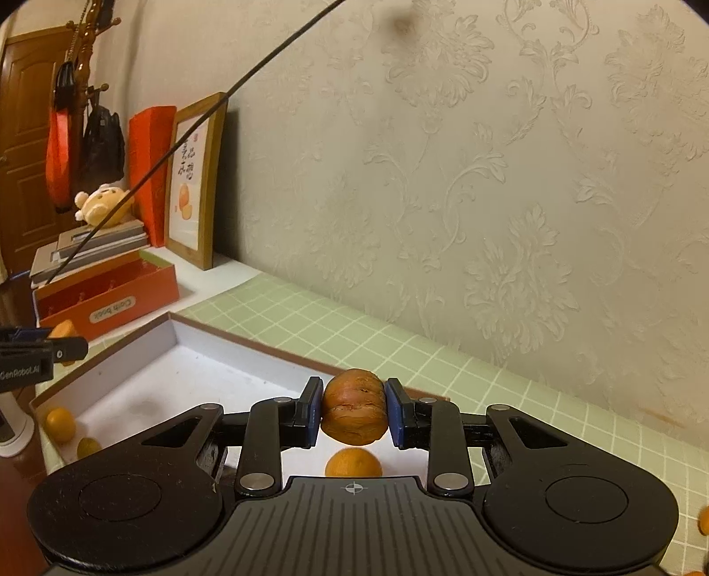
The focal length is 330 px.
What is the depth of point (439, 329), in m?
0.427
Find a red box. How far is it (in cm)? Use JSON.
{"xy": [102, 297], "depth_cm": 37.0}
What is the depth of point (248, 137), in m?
0.540
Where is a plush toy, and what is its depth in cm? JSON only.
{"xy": [94, 207], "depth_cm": 65.4}
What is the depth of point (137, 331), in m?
0.321
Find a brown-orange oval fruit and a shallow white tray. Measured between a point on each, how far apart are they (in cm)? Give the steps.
Brown-orange oval fruit: at (353, 398), depth ≈ 12.0 cm
Shallow white tray: at (173, 364), depth ≈ 34.2 cm
Gap across the image ≈ 21.4 cm
Depth gap = 34.2 − 12.0 = 22.2 cm
Distance = √(gap across the image² + depth gap²) = √(21.4² + 22.2²) = 30.8 cm
